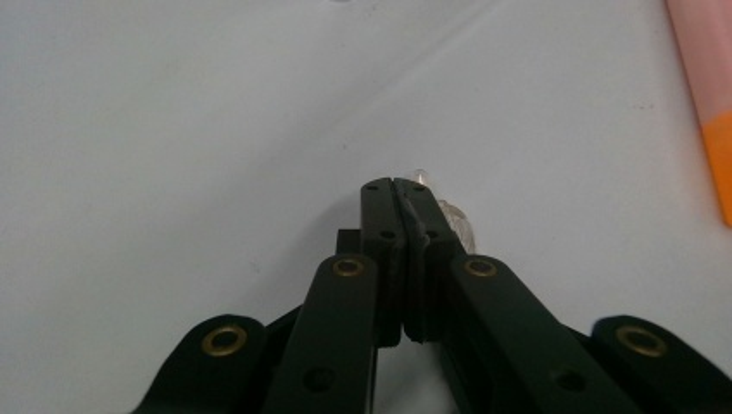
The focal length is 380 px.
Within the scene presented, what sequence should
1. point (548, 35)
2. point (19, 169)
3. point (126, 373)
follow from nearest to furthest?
point (126, 373) → point (19, 169) → point (548, 35)

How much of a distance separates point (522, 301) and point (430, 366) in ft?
0.154

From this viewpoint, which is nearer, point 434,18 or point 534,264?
point 534,264

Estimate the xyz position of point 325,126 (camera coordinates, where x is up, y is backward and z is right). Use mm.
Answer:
(27, -128, -13)

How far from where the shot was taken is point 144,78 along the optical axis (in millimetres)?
134

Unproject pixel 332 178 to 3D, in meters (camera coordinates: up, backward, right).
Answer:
(0.009, -0.121, -0.010)

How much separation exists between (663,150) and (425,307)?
0.108 metres

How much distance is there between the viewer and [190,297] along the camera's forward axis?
4.24 inches

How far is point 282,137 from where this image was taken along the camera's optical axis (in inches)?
4.98

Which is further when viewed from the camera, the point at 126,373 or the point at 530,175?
the point at 530,175

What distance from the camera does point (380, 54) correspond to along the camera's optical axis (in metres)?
0.139

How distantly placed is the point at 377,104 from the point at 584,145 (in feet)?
0.237

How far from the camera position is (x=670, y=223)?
117 millimetres

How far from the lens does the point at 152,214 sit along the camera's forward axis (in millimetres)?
116

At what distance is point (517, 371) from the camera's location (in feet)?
0.169

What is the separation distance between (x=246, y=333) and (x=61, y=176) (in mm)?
103

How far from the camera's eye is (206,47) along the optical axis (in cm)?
14.0

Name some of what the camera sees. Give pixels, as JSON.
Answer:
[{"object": "clear pen", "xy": [449, 214]}]
